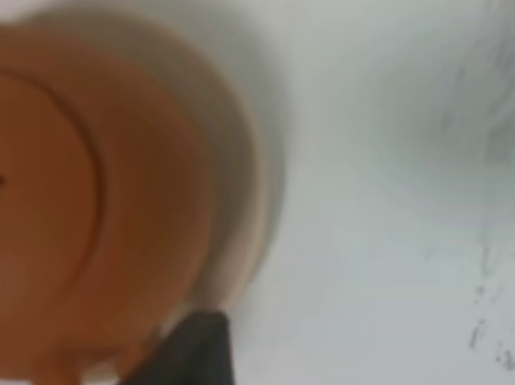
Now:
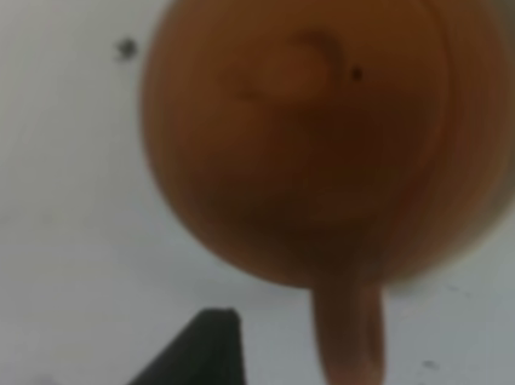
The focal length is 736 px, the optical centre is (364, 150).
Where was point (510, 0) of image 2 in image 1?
[246, 141]
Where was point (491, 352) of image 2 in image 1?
out of view
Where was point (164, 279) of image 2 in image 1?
out of view
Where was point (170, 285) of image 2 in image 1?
out of view
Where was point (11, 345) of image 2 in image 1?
out of view
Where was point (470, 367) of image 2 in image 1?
out of view
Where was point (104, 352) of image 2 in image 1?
out of view
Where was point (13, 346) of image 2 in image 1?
out of view
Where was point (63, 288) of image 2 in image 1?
out of view
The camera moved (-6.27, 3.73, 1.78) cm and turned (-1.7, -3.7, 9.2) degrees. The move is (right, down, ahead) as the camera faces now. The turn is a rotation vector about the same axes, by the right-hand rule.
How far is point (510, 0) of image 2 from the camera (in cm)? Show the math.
In image 1: (246, 141)
Lens distortion: small
With the camera's turn undone = (246, 141) rotated by (1.7, 3.7, -9.2) degrees = (292, 134)
Parallax in x = 292 − 510 = -218 px
Pixels from centre = 292 − 364 = -72 px
Depth = (focal length × move right − pixels from centre × move ahead) / parallax = (736 × (-6.27) − (-72) × 1.78) / (-218) = (-4614.72 − (-128.16)) / (-218) = -4486.56 / (-218) = 20.6 cm
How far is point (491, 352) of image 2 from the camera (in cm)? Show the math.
In image 1: out of view, so can't triangulate
Depth by eye ≈ 20.7 cm
